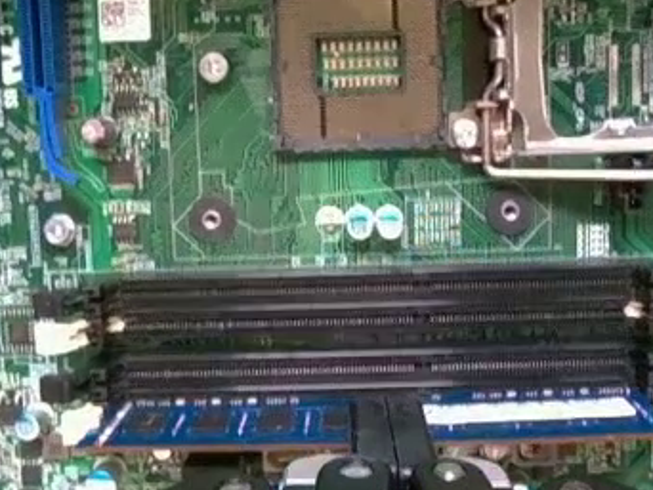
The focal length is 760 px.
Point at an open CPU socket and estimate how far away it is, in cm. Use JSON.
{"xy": [361, 61], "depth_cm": 18.5}
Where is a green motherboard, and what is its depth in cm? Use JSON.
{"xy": [195, 157], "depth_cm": 18.9}
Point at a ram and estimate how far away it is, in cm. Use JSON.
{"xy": [218, 422], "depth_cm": 17.7}
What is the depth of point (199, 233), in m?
0.190
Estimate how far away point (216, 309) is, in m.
0.187
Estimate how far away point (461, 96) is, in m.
0.186
